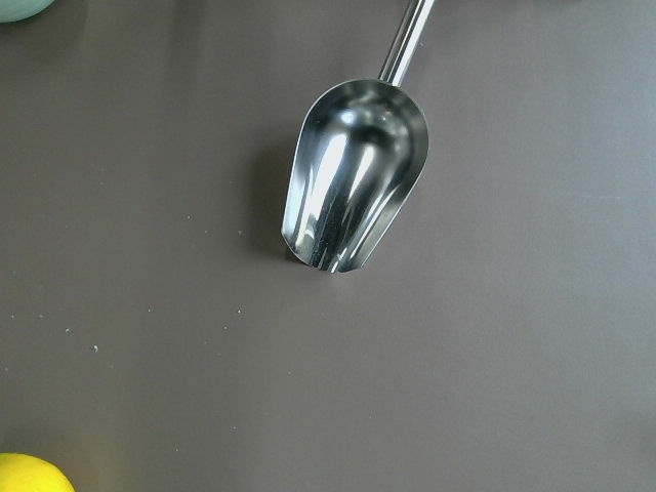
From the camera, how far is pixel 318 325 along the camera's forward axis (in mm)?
374

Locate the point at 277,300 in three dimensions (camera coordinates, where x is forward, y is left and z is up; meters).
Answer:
(0.377, 0.041, -0.045)

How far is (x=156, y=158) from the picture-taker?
39.5 centimetres

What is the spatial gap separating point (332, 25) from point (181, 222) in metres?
0.217

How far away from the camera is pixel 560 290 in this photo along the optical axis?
381 mm

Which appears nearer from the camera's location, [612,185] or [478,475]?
[478,475]

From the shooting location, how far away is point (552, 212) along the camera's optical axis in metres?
0.392

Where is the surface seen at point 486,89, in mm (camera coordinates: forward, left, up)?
(409, -135, 134)

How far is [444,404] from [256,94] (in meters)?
0.296

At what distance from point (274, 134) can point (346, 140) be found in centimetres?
6.6

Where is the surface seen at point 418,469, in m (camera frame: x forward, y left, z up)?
(0.358, -0.068, -0.170)

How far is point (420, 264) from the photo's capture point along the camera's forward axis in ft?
1.257

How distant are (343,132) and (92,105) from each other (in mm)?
216

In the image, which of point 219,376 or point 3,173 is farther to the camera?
point 3,173

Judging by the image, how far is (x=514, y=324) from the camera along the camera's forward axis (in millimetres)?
376

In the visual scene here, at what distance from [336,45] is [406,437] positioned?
32.9 centimetres

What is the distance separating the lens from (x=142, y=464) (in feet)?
1.168

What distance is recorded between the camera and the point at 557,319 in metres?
0.377

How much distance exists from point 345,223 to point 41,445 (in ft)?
0.937

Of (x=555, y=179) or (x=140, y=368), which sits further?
(x=555, y=179)

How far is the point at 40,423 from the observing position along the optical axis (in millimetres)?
360
